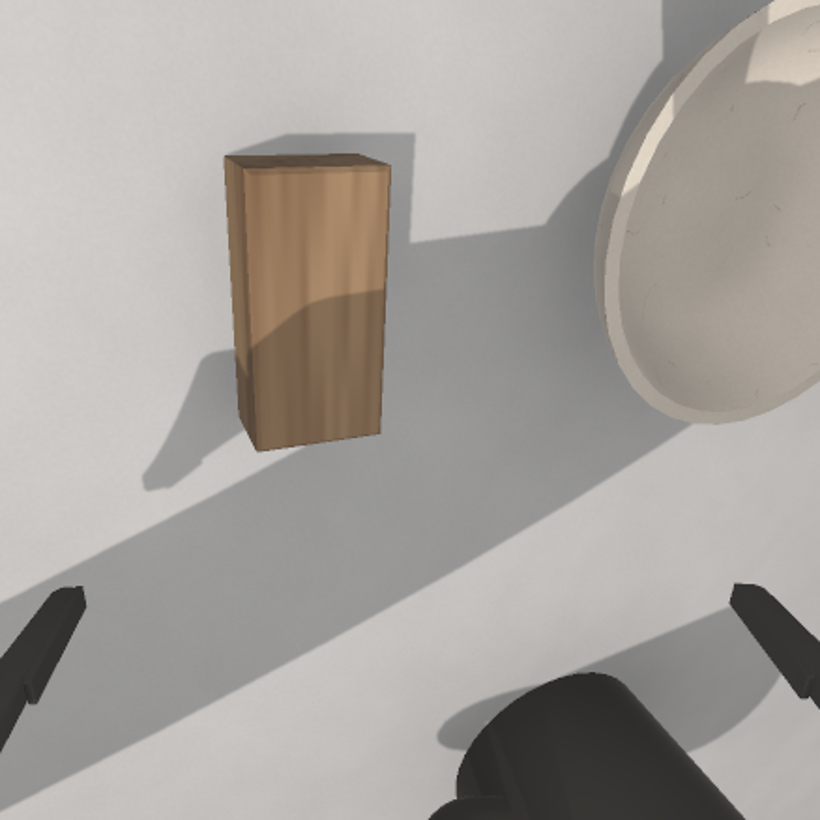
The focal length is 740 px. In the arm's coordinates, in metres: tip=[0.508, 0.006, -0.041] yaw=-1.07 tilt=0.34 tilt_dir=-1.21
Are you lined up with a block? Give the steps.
Block: pixel (307, 294)
Spot straight below the gripper: (327, 467)
Gap right in the image ≈ -0.008 m
Gap up in the image ≈ 0.043 m
Image right, in the arm's axes = (cos(yaw), sin(yaw)) = (cos(-1.07), sin(-1.07)) = (0.480, -0.877)
Image up, in the arm's axes = (-sin(yaw), cos(yaw)) = (0.877, 0.480)
Move = gap right · image right + gap up · image up = -0.008 · (0.480, -0.877) + 0.043 · (0.877, 0.480) = (0.034, 0.028) m
Goal = tip + move = (0.508, 0.006) + (0.034, 0.028) = (0.542, 0.034) m
Length of the move = √(0.034² + 0.028²) = 0.044 m
Lined up (within 0.02 m)? 0.044 ≥ 0.02, so no
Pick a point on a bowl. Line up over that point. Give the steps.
Bowl: pixel (774, 203)
Spot straight below the gripper: (327, 467)
Gap right in the image ≈ 0.103 m
Gap up in the image ≈ 0.050 m
Image right, in the arm's axes = (cos(yaw), sin(yaw)) = (cos(-1.07), sin(-1.07)) = (0.480, -0.877)
Image up, in the arm's axes = (-sin(yaw), cos(yaw)) = (0.877, 0.480)
Move = gap right · image right + gap up · image up = 0.103 · (0.480, -0.877) + 0.050 · (0.877, 0.480) = (0.093, -0.066) m
Goal = tip + move = (0.508, 0.006) + (0.093, -0.066) = (0.601, -0.060) m
Length of the move = √(0.093² + (-0.066)²) = 0.114 m
Lined up to begin with (within 0.02 m)? 0.114 ≥ 0.02, so no
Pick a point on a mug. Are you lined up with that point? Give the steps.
Mug: pixel (592, 800)
Spot straight below the gripper: (327, 467)
Gap right in the image ≈ 0.058 m
Gap up in the image ≈ -0.089 m
Image right, in the arm's axes = (cos(yaw), sin(yaw)) = (cos(-1.07), sin(-1.07)) = (0.480, -0.877)
Image up, in the arm's axes = (-sin(yaw), cos(yaw)) = (0.877, 0.480)
Move = gap right · image right + gap up · image up = 0.058 · (0.480, -0.877) + (-0.089) · (0.877, 0.480) = (-0.050, -0.094) m
Goal = tip + move = (0.508, 0.006) + (-0.050, -0.094) = (0.458, -0.088) m
Length of the move = √((-0.050)² + (-0.094)²) = 0.106 m
Lined up (within 0.02 m)? 0.106 ≥ 0.02, so no
